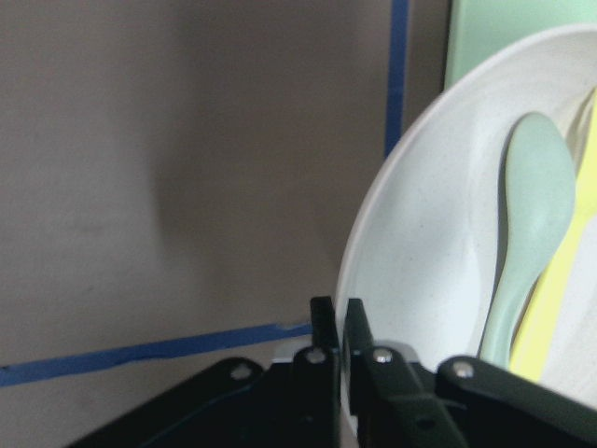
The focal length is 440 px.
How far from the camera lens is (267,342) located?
0.760 ft

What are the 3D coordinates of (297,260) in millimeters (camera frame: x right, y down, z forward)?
(-5, 20, 227)

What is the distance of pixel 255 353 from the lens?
0.757ft

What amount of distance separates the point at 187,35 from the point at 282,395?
158mm

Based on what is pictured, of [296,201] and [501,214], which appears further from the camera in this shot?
[296,201]

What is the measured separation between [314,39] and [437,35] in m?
0.068

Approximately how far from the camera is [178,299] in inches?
8.32

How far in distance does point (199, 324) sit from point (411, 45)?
0.581ft

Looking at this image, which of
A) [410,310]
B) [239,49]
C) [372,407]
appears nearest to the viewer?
[372,407]

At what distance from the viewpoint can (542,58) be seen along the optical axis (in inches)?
6.01

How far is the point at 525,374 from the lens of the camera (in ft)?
0.656

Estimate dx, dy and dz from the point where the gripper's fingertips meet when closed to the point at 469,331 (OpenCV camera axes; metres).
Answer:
(0.059, 0.009, 0.029)

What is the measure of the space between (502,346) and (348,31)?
0.162 metres

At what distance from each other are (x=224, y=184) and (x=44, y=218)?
0.255ft

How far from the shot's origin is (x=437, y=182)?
6.21 inches

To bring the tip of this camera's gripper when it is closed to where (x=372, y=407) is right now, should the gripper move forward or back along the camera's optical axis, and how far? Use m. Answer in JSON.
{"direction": "back", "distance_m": 0.059}

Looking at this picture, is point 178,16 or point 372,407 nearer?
point 372,407

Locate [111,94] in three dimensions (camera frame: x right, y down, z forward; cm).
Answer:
(-8.2, -5.4, 18.3)

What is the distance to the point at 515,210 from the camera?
170mm

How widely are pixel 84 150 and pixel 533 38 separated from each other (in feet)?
0.583

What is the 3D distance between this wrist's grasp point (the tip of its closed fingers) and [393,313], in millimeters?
24

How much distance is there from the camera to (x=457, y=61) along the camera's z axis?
0.756 ft

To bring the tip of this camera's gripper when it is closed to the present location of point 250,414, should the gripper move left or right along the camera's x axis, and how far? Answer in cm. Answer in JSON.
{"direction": "left", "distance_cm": 2.3}

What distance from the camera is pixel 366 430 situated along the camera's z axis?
107mm

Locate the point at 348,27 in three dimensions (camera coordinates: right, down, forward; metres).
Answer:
(0.020, -0.094, 0.210)

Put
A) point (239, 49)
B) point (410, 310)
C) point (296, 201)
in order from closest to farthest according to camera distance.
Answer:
point (410, 310) → point (239, 49) → point (296, 201)

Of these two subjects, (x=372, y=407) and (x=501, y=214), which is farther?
(x=501, y=214)
